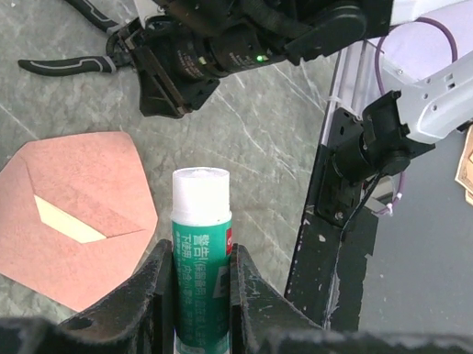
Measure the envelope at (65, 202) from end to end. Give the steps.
Physical size ≈ 17.3 cm
Edges: (25, 284), (101, 133)
Size in pixels = √((101 - 25)² + (284 - 133)²) = 169 px
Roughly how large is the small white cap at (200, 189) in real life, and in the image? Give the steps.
Physical size ≈ 1.7 cm
Edges: (200, 167), (200, 224)
Size in pixels = 224 - 167 = 57 px
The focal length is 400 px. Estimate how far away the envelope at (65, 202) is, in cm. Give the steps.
Distance from the camera = focal length · physical size / size in pixels = 400 · 17.3 / 169 = 40.9 cm
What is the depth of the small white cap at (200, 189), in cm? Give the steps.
Distance from the camera = focal length · physical size / size in pixels = 400 · 1.7 / 57 = 11.9 cm
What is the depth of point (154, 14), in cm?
35.3
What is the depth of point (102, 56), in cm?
47.5
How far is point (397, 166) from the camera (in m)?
0.503
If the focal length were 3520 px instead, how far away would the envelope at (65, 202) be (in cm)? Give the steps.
Distance from the camera = focal length · physical size / size in pixels = 3520 · 17.3 / 169 = 360.3 cm
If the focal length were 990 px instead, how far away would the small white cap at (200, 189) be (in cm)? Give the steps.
Distance from the camera = focal length · physical size / size in pixels = 990 · 1.7 / 57 = 29.5 cm
